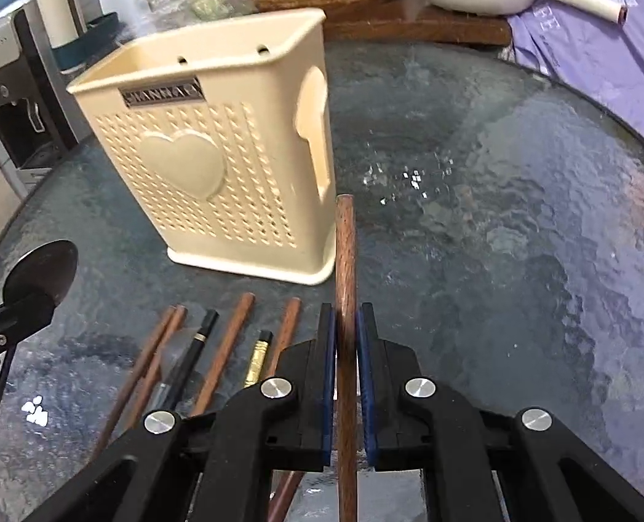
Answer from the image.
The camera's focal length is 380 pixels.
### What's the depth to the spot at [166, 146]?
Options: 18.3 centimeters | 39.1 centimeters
18.3 centimeters

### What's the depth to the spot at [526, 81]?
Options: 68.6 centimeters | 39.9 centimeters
39.9 centimeters

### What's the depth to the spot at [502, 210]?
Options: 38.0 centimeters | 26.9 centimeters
26.9 centimeters

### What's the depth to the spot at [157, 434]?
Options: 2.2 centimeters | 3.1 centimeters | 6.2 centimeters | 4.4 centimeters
6.2 centimeters

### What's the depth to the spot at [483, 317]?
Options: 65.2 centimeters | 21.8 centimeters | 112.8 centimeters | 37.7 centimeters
21.8 centimeters

